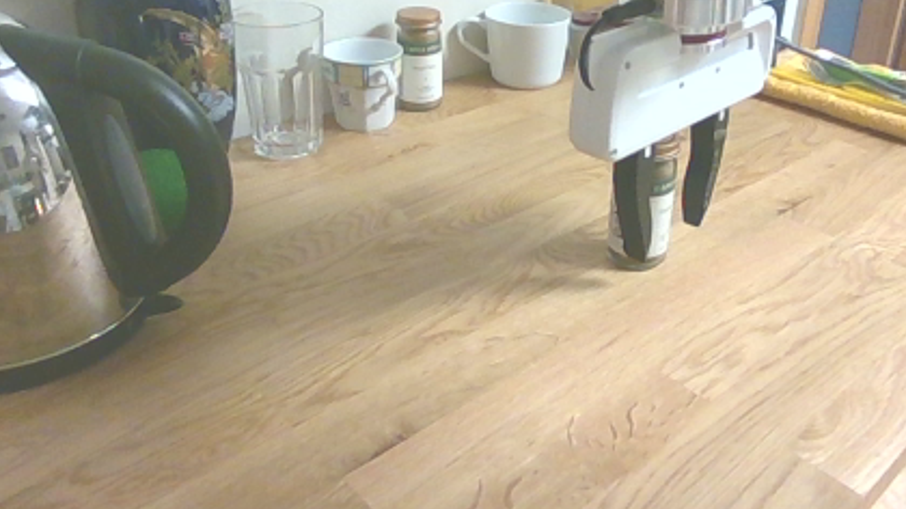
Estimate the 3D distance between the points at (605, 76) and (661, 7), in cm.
6.3
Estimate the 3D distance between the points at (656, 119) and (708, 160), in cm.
10.2
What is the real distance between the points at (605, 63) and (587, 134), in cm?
4.9
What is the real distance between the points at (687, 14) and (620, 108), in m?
0.075
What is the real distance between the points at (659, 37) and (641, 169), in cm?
9.5
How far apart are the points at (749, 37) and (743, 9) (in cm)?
7.4
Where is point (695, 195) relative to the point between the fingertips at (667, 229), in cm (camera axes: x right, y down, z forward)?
2.5, -2.6, 1.6
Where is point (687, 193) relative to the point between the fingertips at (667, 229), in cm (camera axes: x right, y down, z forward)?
1.9, -2.7, 2.2
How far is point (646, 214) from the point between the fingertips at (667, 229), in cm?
5.6
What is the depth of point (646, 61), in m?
0.536
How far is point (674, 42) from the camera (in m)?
0.552
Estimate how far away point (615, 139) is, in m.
0.536
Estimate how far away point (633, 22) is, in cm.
53.8
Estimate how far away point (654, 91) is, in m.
0.552
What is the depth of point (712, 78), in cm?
60.0
